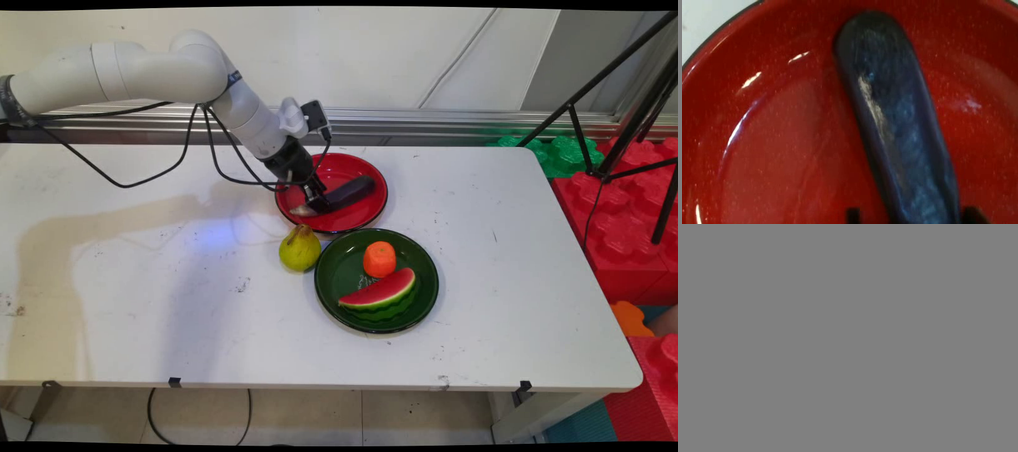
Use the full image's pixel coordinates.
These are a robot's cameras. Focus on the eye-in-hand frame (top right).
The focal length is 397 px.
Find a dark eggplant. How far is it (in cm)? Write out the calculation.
Position in the image: (905, 152)
Endpoints: (870, 165), (943, 140)
Apparent size = sqrt((943 - 870)**2 + (165 - 140)**2) = 77 px
True size ~ 3.9 cm
Depth = focal length * true size / apparent size = 397 * 3.9 / 77 = 20.1 cm
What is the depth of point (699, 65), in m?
0.219
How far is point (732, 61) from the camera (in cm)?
23.0
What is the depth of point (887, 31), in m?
0.207
